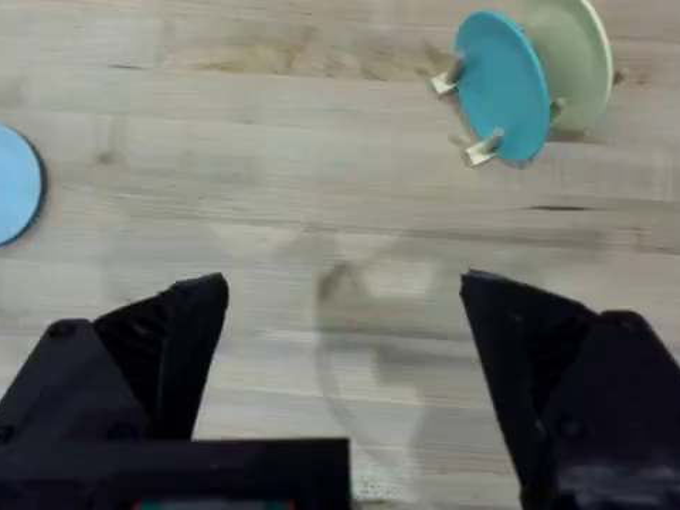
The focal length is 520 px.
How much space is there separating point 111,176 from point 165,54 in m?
0.121

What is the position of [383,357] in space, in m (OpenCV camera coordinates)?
(0.038, 0.090, 0.455)

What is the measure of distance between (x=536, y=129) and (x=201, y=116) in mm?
284

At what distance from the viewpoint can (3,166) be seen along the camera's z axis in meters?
0.467

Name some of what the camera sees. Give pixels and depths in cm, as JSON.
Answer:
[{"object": "teal plate", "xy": [503, 85], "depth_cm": 38.2}]

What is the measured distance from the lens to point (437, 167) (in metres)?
0.456

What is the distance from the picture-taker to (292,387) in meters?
0.458

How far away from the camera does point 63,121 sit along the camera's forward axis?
0.471 meters

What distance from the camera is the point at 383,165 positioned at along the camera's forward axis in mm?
458

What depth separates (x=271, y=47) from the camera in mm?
463

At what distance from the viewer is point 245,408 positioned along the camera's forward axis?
0.459 meters

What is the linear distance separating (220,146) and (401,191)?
16.7 centimetres

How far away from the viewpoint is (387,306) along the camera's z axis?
45.6 centimetres

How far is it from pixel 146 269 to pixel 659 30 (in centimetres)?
49.9

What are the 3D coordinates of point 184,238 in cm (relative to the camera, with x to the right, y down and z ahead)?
(-13.9, -1.5, 46.4)
